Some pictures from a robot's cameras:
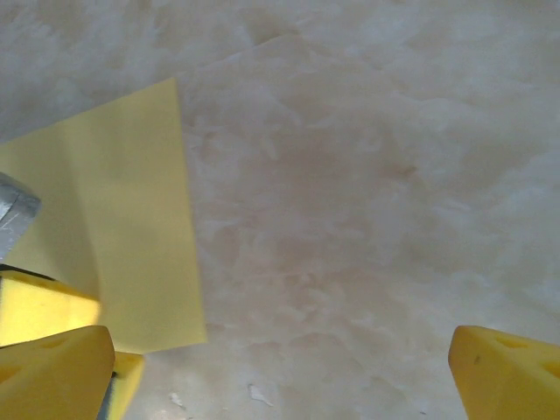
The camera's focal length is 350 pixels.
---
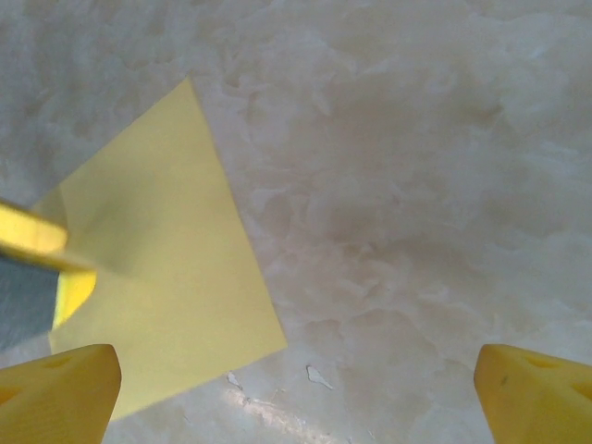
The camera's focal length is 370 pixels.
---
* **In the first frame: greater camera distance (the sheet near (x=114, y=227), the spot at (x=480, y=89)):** the sheet near (x=114, y=227)
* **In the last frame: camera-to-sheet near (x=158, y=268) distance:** 0.25 m
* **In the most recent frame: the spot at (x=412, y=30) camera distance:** 0.19 m
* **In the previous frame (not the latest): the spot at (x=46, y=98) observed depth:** 0.30 m
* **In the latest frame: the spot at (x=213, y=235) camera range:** 0.23 m
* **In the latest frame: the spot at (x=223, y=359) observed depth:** 0.21 m
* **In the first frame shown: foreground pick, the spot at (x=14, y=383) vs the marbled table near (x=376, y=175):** the spot at (x=14, y=383)
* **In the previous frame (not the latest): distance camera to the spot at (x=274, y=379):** 0.19 m
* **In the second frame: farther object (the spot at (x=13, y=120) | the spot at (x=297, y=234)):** the spot at (x=13, y=120)
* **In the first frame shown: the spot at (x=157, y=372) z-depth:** 0.21 m
